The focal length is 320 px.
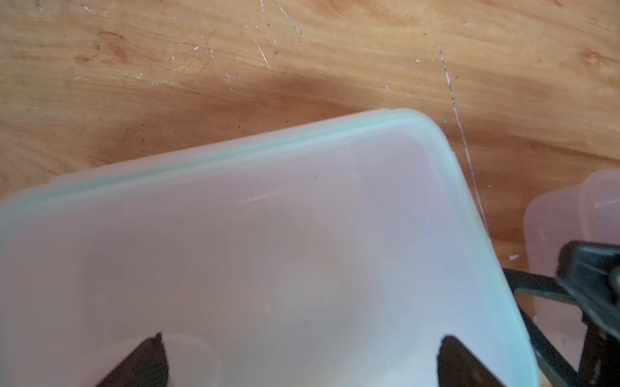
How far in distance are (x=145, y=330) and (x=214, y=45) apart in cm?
16.6

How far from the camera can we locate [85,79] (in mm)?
179

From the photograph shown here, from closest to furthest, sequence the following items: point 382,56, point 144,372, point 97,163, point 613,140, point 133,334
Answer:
1. point 144,372
2. point 133,334
3. point 97,163
4. point 382,56
5. point 613,140

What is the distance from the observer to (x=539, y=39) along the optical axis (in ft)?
1.076

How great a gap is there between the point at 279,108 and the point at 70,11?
139 mm

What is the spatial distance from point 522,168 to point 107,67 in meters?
0.317

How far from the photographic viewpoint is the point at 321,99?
0.229 metres

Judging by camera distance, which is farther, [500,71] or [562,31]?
[562,31]

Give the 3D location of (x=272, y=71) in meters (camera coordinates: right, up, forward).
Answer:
(-0.027, 0.081, 0.221)

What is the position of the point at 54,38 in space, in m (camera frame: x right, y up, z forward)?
(-0.150, 0.086, 0.178)

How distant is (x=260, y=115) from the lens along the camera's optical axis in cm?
21.0

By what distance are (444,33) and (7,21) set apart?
31.8 cm

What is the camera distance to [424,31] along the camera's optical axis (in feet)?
0.912

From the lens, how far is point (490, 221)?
254 mm

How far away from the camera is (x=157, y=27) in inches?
7.87

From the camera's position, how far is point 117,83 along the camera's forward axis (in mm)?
185

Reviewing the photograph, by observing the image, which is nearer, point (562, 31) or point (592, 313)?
point (592, 313)
